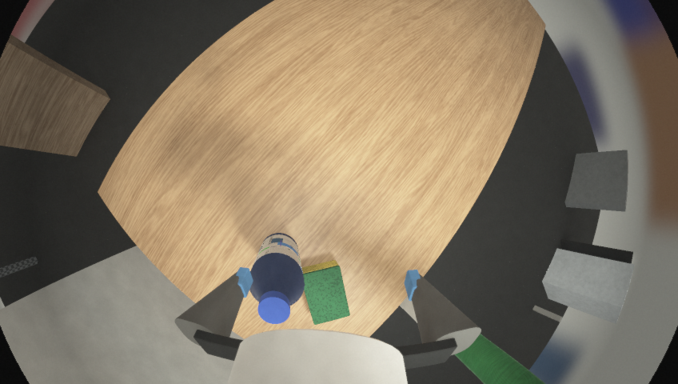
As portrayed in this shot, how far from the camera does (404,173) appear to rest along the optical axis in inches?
16.76

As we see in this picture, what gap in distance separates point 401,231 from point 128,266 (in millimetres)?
885

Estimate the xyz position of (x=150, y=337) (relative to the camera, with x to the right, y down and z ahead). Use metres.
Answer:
(-0.539, 0.416, 0.392)

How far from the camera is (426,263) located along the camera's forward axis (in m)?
0.44

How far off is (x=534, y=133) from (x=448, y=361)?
2.27m

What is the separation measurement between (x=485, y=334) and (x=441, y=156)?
211.6 cm

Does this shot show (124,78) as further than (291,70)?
Yes

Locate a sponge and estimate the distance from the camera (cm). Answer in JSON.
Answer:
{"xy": [325, 292], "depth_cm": 36.0}

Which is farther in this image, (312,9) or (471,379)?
(471,379)

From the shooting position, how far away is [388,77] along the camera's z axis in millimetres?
415

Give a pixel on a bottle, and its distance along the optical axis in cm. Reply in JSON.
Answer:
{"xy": [277, 278], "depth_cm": 21.4}

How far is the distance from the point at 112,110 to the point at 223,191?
1.41 metres

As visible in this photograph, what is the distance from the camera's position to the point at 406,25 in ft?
1.39

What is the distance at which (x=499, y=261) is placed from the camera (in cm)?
148.2

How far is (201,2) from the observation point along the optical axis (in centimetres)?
93.0

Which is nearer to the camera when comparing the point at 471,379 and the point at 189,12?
the point at 189,12

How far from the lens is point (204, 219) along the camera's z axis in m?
0.35

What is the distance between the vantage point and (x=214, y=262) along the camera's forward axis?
35.0 centimetres

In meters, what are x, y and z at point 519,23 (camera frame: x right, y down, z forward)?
(0.776, -0.724, 0.556)
